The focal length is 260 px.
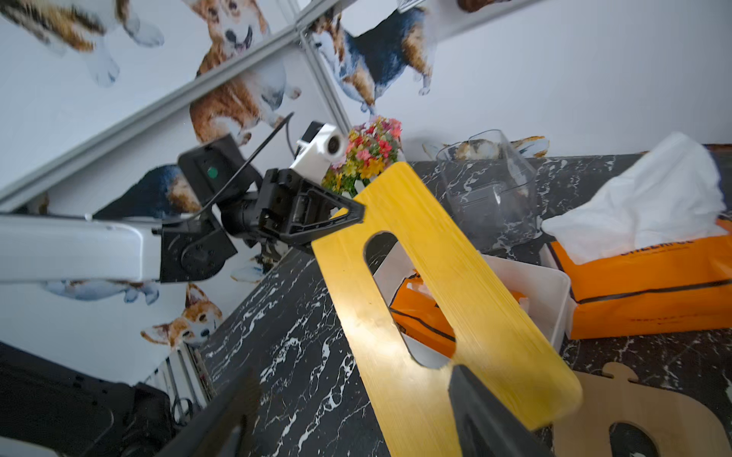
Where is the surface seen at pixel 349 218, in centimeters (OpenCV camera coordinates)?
(-0.6, -1.3, 27.0)

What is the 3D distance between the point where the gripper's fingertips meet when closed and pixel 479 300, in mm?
131

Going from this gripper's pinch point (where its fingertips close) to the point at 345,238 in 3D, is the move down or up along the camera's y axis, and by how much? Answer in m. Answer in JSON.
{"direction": "up", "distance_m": 0.044}

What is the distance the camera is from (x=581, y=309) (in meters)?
0.26

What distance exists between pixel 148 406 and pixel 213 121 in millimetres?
551

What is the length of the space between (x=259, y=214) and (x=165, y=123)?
470 mm

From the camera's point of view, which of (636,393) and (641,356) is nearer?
(636,393)

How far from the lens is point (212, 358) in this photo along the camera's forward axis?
554 millimetres

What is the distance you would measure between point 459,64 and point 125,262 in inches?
26.28

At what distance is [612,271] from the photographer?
0.826ft

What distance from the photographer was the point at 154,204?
0.56m

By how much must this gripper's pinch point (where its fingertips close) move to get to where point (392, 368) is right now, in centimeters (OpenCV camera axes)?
(2.9, 5.2, 11.0)

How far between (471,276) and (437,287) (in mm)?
27

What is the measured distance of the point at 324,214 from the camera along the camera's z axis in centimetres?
29.6

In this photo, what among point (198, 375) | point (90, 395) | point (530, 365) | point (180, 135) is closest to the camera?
point (530, 365)

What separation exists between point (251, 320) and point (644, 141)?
0.83 meters

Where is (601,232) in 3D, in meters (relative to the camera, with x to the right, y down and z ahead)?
(0.266, 0.001, 0.275)

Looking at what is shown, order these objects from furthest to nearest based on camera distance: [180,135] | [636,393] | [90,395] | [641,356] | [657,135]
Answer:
[180,135]
[657,135]
[90,395]
[641,356]
[636,393]

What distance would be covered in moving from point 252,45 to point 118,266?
61.5 cm

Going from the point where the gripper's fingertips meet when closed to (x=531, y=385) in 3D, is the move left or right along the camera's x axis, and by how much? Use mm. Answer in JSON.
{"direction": "right", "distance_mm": 105}

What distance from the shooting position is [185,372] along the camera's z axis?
1.826 feet

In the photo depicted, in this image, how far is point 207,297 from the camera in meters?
0.67

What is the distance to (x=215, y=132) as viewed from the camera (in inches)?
24.75

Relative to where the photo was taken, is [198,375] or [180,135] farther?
[180,135]

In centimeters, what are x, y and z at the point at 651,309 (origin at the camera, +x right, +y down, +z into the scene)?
(27.9, 6.8, 24.0)

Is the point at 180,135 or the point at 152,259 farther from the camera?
the point at 180,135

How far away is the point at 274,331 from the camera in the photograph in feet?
1.72
